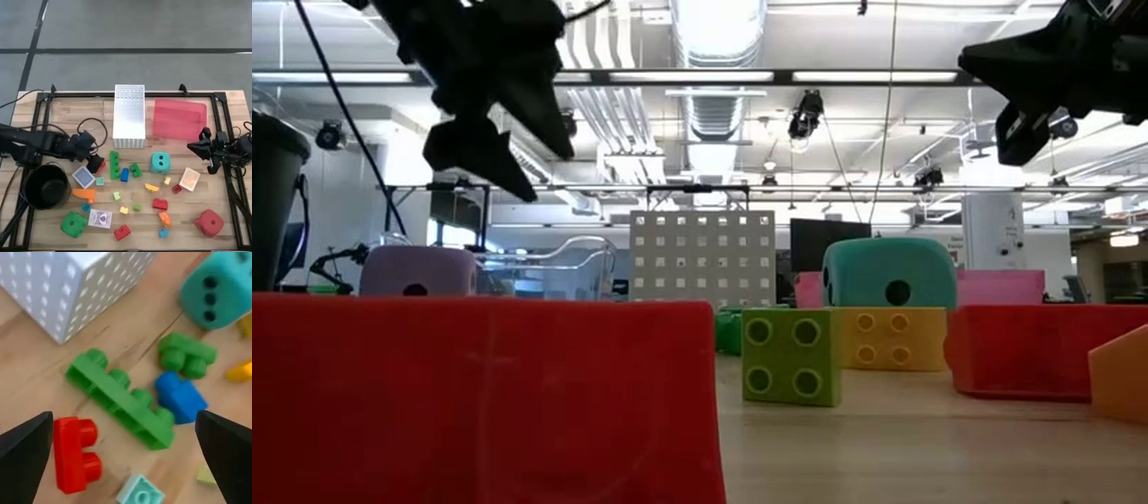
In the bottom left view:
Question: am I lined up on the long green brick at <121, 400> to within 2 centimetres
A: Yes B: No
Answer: B

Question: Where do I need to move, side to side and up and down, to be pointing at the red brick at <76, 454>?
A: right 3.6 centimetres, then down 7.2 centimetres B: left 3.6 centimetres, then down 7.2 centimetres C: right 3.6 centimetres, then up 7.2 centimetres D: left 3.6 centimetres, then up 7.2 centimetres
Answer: B

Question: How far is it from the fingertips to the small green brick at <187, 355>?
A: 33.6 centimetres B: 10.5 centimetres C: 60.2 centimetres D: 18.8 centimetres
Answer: D

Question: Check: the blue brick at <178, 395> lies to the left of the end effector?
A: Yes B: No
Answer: B

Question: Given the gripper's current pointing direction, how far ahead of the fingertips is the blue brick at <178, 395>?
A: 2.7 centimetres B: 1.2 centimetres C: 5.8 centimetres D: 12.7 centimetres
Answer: D

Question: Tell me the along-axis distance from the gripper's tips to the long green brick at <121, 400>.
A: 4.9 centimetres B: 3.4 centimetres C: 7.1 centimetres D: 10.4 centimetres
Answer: D

